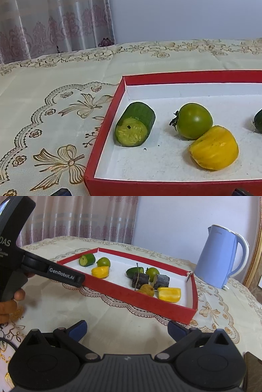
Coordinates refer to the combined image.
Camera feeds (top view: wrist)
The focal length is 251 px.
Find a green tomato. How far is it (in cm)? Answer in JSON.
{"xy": [194, 121], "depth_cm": 23.0}
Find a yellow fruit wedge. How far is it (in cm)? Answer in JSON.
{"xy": [214, 151], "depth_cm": 19.8}
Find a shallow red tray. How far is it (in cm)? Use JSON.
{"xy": [175, 195], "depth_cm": 16.7}
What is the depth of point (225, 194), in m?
0.164
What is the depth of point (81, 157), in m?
0.240
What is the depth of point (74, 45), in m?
1.127
